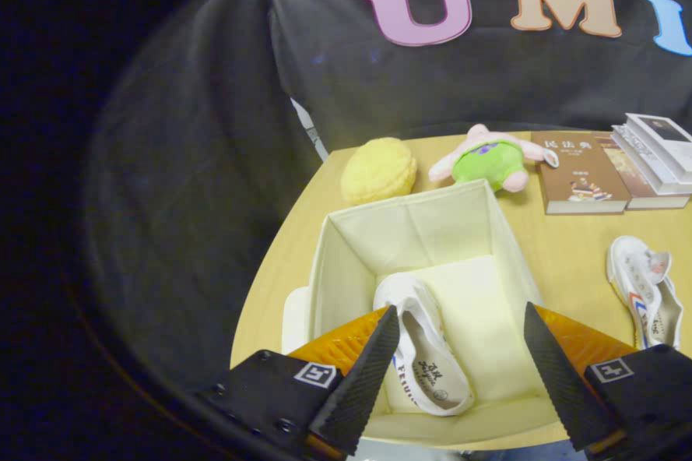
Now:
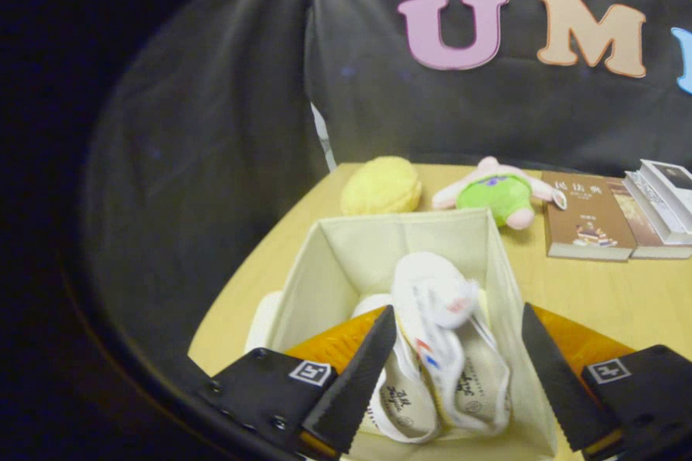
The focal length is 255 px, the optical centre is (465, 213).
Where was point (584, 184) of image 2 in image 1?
[574, 141]
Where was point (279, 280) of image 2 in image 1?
[301, 278]
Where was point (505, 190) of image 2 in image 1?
[497, 156]
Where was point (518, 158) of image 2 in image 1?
[506, 120]
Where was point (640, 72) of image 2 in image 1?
[615, 31]
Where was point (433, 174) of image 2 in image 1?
[425, 147]
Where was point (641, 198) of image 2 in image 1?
[630, 151]
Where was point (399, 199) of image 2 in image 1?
[397, 178]
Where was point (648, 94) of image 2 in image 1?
[626, 52]
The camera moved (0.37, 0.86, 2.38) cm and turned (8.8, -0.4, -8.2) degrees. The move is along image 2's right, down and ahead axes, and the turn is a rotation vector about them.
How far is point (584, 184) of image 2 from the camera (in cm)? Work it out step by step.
In image 1: (574, 141)
Lens distortion: too large to triangulate
Depth by eye ~ 58.5 cm
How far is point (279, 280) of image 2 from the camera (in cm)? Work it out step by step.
In image 1: (301, 278)
Lens distortion: too large to triangulate
Depth by eye ~ 39.8 cm
